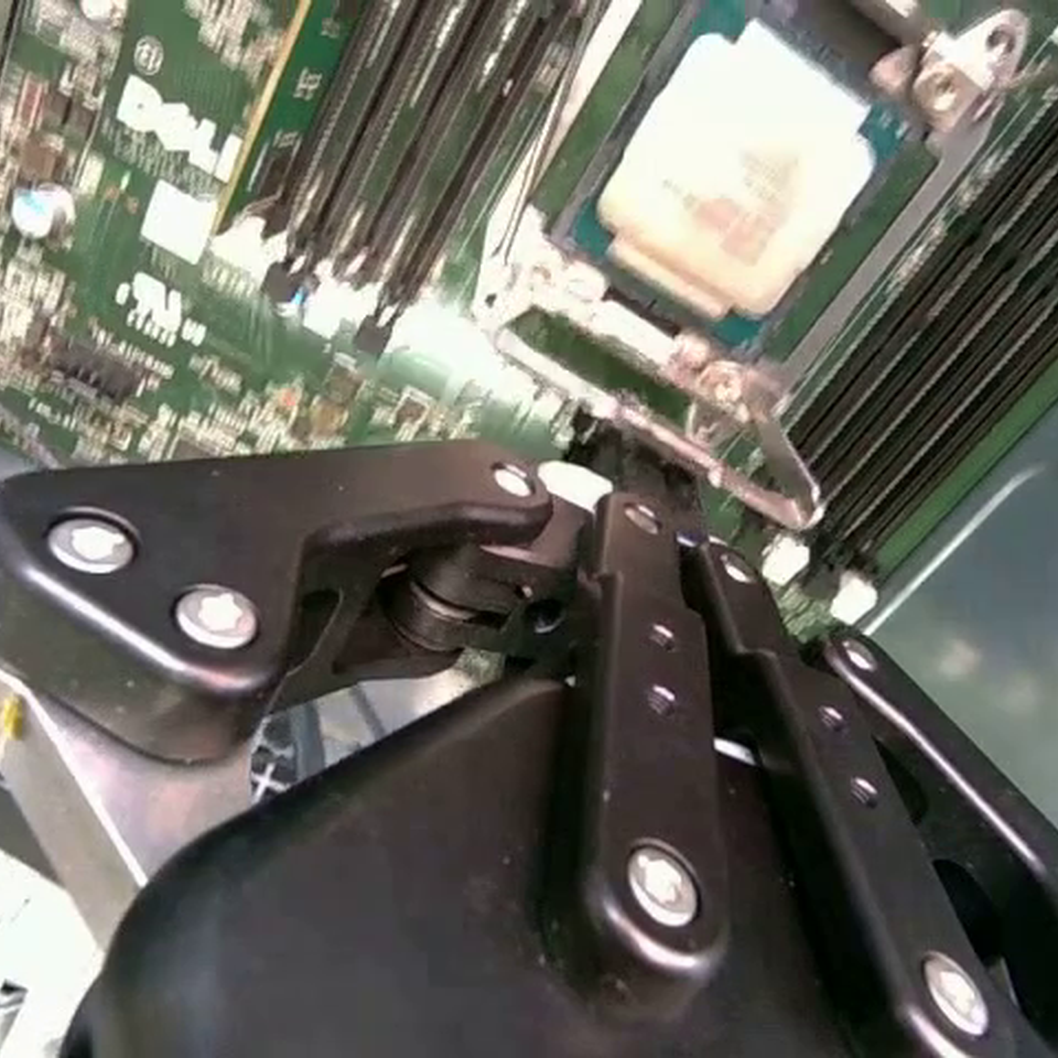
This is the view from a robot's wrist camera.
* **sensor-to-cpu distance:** 0.169 meters
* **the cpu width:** 0.044 meters
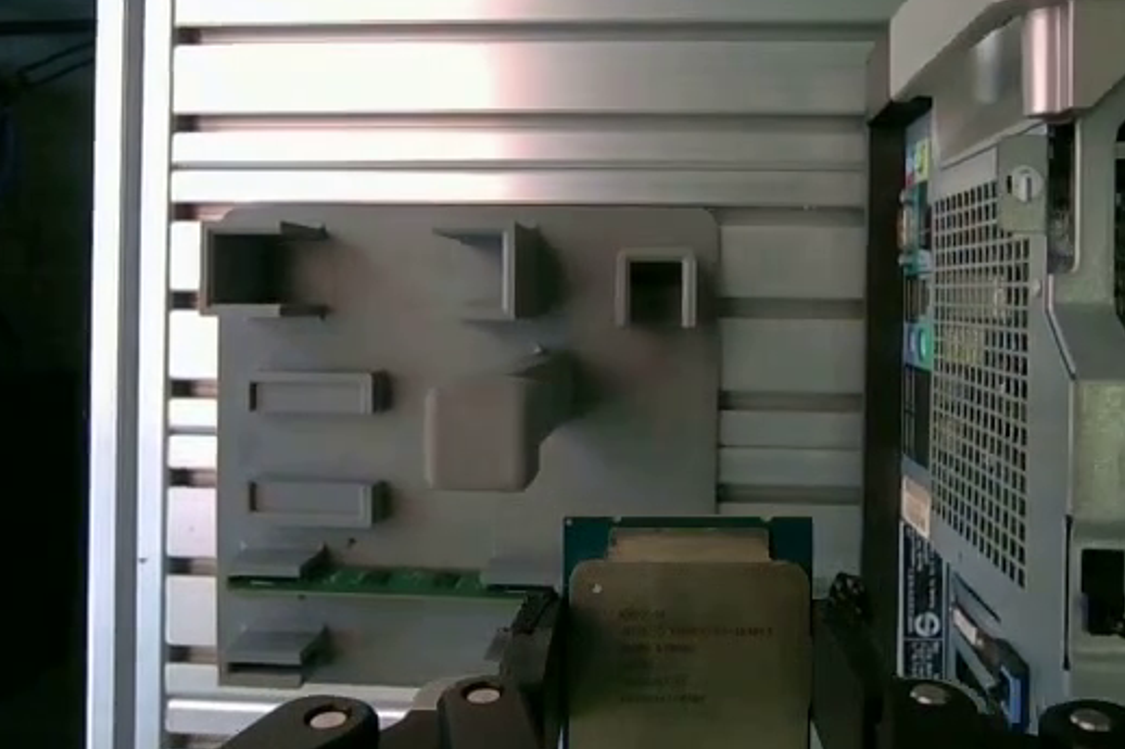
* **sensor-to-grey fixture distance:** 0.230 meters
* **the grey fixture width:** 0.216 meters
